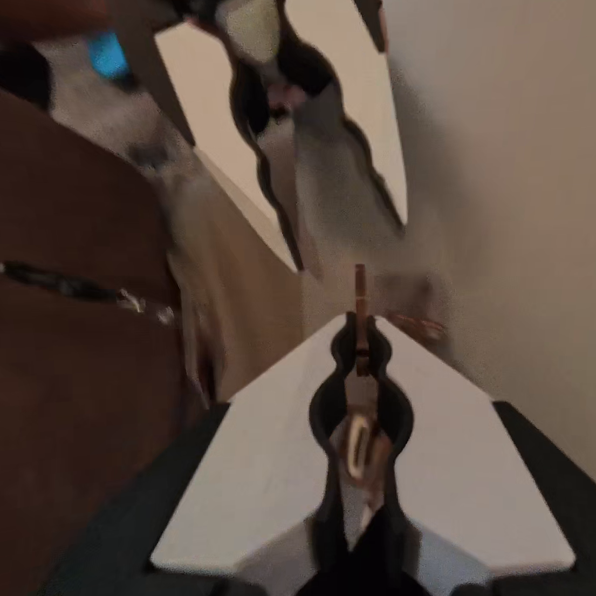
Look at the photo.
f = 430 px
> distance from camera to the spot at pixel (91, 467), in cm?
About 28.6 cm from the camera.
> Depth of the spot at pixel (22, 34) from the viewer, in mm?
353 mm or so.
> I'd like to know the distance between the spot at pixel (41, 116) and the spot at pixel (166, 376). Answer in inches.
About 7.5 in.
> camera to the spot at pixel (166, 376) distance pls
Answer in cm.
35.2 cm from the camera.
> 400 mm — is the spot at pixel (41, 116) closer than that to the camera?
Yes
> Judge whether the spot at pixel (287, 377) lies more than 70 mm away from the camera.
Yes
